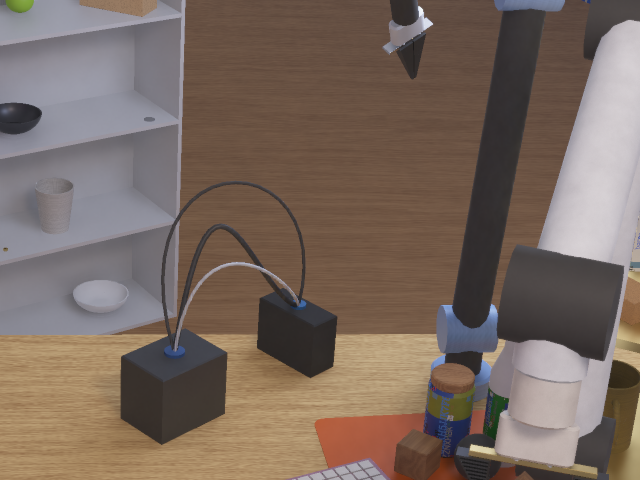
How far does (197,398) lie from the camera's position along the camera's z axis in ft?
7.281

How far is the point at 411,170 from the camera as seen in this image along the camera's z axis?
15.376 feet

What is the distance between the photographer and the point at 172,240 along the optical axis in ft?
12.220

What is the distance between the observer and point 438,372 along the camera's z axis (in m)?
2.184

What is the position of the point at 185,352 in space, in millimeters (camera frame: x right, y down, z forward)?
(-192, 160, 2221)

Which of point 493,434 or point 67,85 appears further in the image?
point 67,85

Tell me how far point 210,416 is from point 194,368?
0.333ft

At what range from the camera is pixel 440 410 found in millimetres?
2177

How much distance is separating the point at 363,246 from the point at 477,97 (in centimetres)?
123.1

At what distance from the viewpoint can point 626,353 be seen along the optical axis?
251.5 cm

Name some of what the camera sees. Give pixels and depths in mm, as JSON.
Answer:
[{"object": "cube", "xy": [418, 455], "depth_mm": 2142}]

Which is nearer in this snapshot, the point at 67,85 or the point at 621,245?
the point at 621,245

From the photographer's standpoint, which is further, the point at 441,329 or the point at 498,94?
the point at 441,329

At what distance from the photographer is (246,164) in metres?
4.647

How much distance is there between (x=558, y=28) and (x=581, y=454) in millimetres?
4253

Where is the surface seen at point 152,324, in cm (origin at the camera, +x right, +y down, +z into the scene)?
(-40.5, 20.4, 377.0)

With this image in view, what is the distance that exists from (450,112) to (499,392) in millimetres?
3042

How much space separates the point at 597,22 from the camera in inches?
67.52
